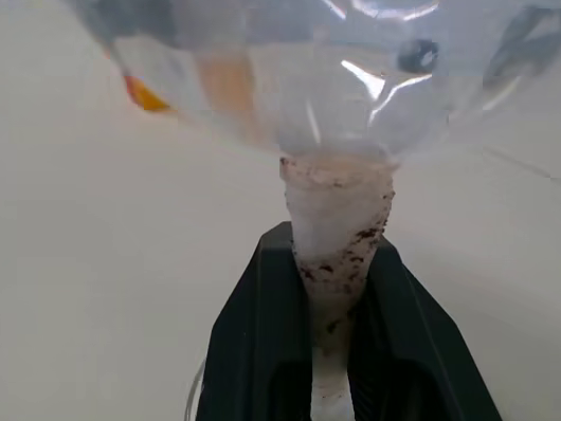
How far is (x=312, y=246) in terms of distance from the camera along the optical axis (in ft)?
0.211

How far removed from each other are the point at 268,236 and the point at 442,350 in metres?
0.035

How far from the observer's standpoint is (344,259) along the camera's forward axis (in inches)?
2.55

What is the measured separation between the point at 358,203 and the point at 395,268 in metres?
0.019

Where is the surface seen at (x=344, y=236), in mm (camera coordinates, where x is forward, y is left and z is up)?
(63, -10, -4)

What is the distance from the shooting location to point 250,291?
0.067 metres

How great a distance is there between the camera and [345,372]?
0.079 meters

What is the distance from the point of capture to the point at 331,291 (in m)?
0.068

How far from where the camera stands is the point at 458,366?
0.061 meters

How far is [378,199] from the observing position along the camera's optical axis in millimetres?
60

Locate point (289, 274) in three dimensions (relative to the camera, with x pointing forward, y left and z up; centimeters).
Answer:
(6.9, -0.1, -1.1)

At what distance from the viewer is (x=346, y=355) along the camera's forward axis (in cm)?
7.6

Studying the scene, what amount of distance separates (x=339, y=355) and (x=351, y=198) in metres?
0.032

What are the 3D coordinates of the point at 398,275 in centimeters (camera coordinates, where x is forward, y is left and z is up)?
(7.2, -2.0, -1.1)

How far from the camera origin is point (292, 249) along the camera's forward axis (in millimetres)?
72
